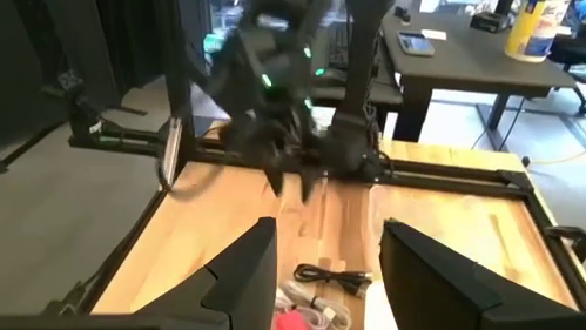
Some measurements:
How far does point (73, 87) sit from point (181, 265), in centimetres?
=> approximately 43.4cm
Tell me the distance between the camera and point (518, 76). In centimetres, please.
=> approximately 97.6cm
Compare point (73, 87) with point (341, 81): which one is closer to the camera?
=> point (73, 87)
